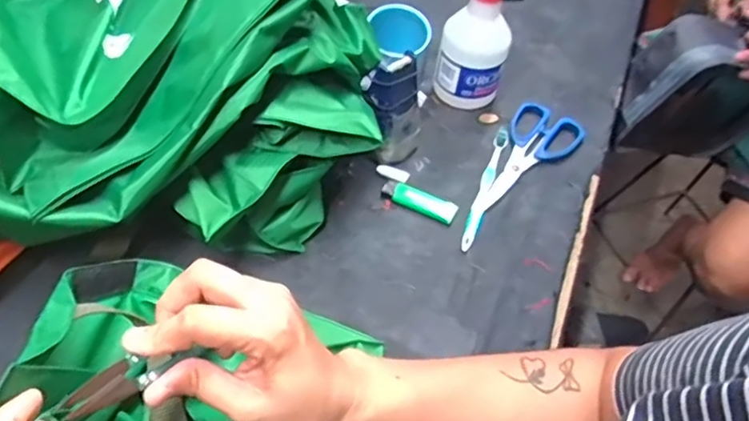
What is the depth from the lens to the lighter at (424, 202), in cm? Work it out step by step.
Edges: (383, 186), (454, 216)
True size across the line of sight: about 8.2 cm
Size in pixels = sqrt((454 - 383)^2 + (216 - 186)^2) = 77 px
Focal length: about 590 px
Distance = focal length * true size / size in pixels = 590 * 8.2 / 77 = 62.8 cm
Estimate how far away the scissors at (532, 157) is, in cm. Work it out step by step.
Edges: (529, 102), (486, 210)
True size across the line of sight: about 13.1 cm
Size in pixels = sqrt((529 - 486)^2 + (210 - 102)^2) = 116 px
Distance = focal length * true size / size in pixels = 590 * 13.1 / 116 = 66.6 cm
